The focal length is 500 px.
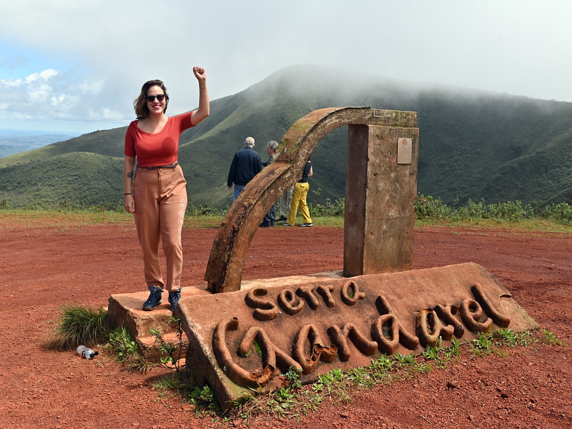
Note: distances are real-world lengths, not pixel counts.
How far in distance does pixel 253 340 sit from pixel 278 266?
3.32m

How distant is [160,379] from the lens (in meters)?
3.42

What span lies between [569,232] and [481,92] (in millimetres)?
46923

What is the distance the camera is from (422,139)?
148 feet

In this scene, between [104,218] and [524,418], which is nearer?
[524,418]

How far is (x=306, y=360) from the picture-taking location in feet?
11.0

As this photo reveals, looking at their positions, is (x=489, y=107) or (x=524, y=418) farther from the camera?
(x=489, y=107)

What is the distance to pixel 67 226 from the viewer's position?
9480 mm

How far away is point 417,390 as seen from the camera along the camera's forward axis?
3358 millimetres

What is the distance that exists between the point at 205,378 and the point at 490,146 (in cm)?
4170

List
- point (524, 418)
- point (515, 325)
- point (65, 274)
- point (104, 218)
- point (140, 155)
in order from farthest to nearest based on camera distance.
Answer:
point (104, 218) → point (65, 274) → point (515, 325) → point (140, 155) → point (524, 418)

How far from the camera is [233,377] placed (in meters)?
3.06

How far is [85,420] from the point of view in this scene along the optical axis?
2.90m

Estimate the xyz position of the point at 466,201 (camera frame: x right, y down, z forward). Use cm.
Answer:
(1134, -81, 3169)

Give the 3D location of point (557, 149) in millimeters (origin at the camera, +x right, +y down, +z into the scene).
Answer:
(17697, -4216, 32986)

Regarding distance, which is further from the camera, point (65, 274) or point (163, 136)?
point (65, 274)

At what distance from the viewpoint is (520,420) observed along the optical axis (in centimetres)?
306

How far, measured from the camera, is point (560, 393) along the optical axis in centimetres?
342

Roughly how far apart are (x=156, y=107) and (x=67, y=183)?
36.4 meters

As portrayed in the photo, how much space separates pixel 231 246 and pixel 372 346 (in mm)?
1348

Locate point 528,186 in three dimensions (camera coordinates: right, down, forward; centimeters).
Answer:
(1499, -171, 3113)

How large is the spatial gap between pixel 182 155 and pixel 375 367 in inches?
1553

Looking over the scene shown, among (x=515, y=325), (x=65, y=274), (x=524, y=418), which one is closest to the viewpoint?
(x=524, y=418)
